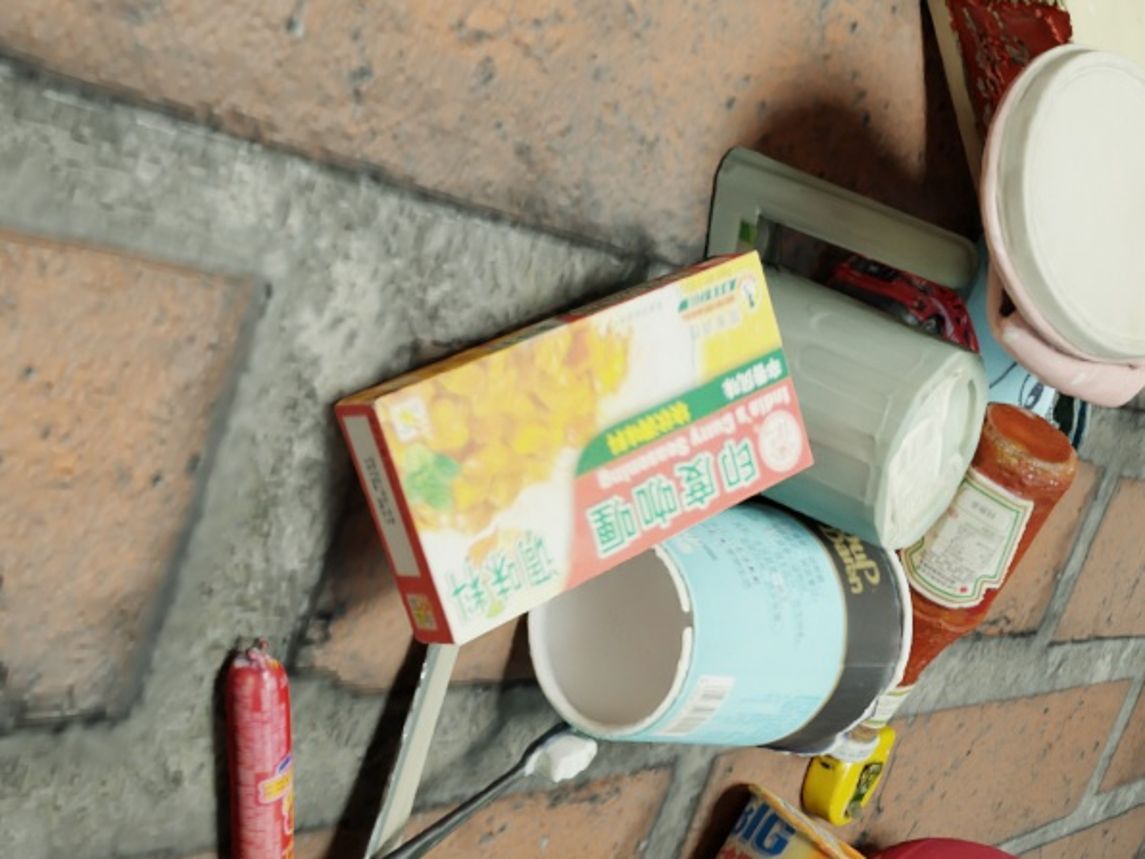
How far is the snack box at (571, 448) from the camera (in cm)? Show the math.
Edges: (375, 526), (788, 363)
True span ≈ 14.0 cm
Span in the image = √((788 − 375)² + (526 − 363)²) = 444 px
Focal length ≈ 1760 px
Depth = focal length × true span ÷ span in the image = 1760 × 14.0 ÷ 444 = 55.5 cm
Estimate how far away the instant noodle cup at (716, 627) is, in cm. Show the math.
Edges: (528, 615), (910, 639)
True span ≈ 14.4 cm
Span in the image = √((910 − 528)² + (639 − 615)²) = 383 px
Depth = focal length × true span ÷ span in the image = 1760 × 14.4 ÷ 383 = 66.2 cm
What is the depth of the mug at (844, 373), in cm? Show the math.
Edges: (735, 149), (910, 545)
True span ≈ 15.8 cm
Span in the image = √((910 − 735)² + (545 − 149)²) = 433 px
Depth = focal length × true span ÷ span in the image = 1760 × 15.8 ÷ 433 = 64.2 cm
